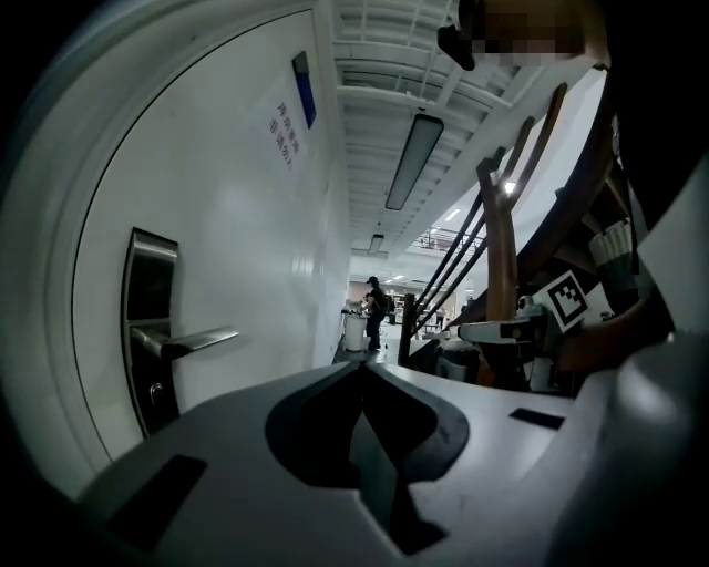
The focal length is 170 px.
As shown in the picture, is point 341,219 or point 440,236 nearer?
point 341,219

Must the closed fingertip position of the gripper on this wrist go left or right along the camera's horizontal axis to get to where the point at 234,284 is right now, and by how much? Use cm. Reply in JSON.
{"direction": "left", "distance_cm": 27.1}

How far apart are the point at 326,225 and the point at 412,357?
8.043 ft

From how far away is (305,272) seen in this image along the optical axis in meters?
0.801

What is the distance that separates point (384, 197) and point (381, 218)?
2.091 feet

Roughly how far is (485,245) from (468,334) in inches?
51.83

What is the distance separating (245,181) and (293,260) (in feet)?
1.207

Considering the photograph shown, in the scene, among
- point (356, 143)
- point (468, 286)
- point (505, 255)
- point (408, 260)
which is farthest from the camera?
point (408, 260)

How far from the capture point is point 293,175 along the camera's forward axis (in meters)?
0.506

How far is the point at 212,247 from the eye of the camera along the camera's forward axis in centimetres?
24.0

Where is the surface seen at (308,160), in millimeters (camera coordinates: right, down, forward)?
(-206, -523, 609)

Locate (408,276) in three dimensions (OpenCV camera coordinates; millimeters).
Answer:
(1859, -205, 5895)

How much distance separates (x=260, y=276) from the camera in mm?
417

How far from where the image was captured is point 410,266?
5.400m

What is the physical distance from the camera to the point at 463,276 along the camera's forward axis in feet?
4.884

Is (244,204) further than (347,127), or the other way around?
(347,127)

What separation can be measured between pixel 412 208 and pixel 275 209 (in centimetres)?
245.6

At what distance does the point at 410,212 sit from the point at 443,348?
207.1cm

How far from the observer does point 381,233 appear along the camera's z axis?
3.482m

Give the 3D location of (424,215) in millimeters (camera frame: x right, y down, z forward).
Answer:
(1032, -1013, 2340)

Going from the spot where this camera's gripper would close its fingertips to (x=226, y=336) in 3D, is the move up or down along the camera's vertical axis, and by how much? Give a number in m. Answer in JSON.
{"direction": "down", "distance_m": 0.031}

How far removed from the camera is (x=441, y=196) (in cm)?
179.1

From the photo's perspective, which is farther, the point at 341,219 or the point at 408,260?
the point at 408,260

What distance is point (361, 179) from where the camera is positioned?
1.957 m

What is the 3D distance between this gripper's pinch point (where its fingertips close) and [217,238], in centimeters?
32.6

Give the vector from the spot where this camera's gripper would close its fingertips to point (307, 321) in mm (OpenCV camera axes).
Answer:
(-289, 174, 809)

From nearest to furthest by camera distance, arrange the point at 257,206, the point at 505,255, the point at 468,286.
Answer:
the point at 257,206 < the point at 505,255 < the point at 468,286
